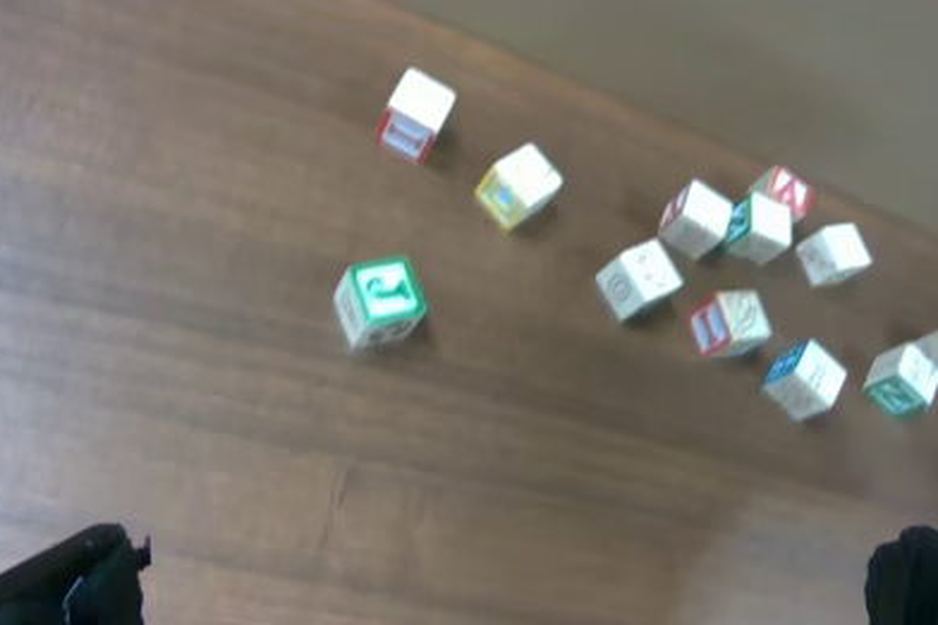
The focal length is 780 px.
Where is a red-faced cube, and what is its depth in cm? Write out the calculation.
Location: (419, 101)
Endpoints: (395, 154), (432, 79)
Apparent span = sqrt((432 - 395)**2 + (154 - 79)**2) = 84 px
Physical span ~ 4.5 cm
Depth = focal length * physical span / apparent span = 780 * 4.5 / 84 = 41.8 cm
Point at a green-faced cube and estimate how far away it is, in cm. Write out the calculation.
Location: (379, 298)
Endpoints: (371, 261), (387, 341)
Apparent span = sqrt((387 - 371)**2 + (341 - 261)**2) = 82 px
Physical span ~ 3.8 cm
Depth = focal length * physical span / apparent span = 780 * 3.8 / 82 = 36.1 cm
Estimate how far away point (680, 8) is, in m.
0.454
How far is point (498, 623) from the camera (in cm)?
33.7
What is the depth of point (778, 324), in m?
0.490
